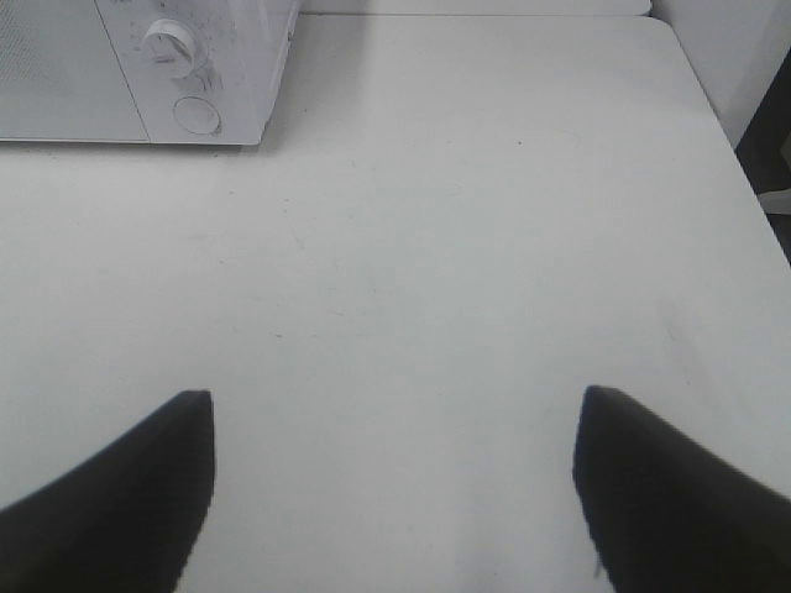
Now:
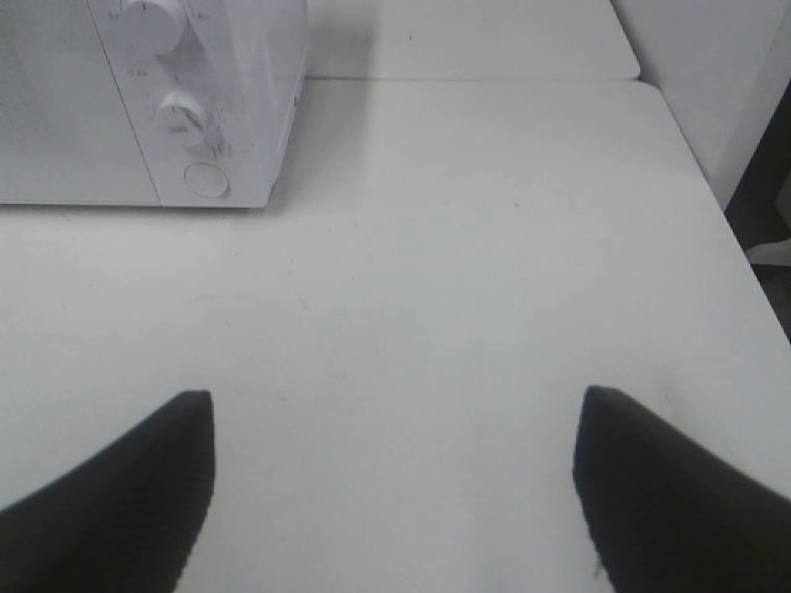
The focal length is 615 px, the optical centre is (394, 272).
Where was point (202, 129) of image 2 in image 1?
[190, 59]
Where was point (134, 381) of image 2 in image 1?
[126, 320]
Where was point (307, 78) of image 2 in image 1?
[301, 13]
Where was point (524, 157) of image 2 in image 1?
[528, 96]
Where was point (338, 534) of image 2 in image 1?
[333, 470]
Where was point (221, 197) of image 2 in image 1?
[212, 133]
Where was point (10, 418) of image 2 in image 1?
[1, 356]
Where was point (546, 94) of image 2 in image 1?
[552, 30]
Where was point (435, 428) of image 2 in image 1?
[432, 368]
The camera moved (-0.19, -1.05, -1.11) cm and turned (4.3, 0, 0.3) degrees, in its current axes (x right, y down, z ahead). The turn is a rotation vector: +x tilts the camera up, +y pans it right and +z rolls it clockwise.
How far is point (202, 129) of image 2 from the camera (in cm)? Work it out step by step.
Same point in image 1: (190, 59)
Lens distortion: small
Corrected for the turn = (190, 59) rotated by (-4.3, 0, -0.3) degrees = (194, 111)
Disparity in y = 111 - 129 = -18 px
Pixels from centre = 111 - 272 = -161 px
Depth = (focal length · move down - pixels from centre · move ahead) / disparity = (615 · (-1.05) - (-161) · (-1.11)) / (-18) = (-645.75 - 178.71) / (-18) = -824.46 / (-18) = 45.8 cm
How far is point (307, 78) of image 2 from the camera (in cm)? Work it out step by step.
Same point in image 1: (301, 13)
Lens distortion: small
Corrected for the turn = (301, 13) rotated by (-4.3, 0, -0.3) degrees = (302, 66)
Disparity in y = 66 - 78 = -12 px
Pixels from centre = 66 - 272 = -206 px
Depth = (focal length · move down - pixels from centre · move ahead) / disparity = (615 · (-1.05) - (-206) · (-1.11)) / (-12) = (-645.75 - 228.66) / (-12) = -874.41 / (-12) = 72.9 cm
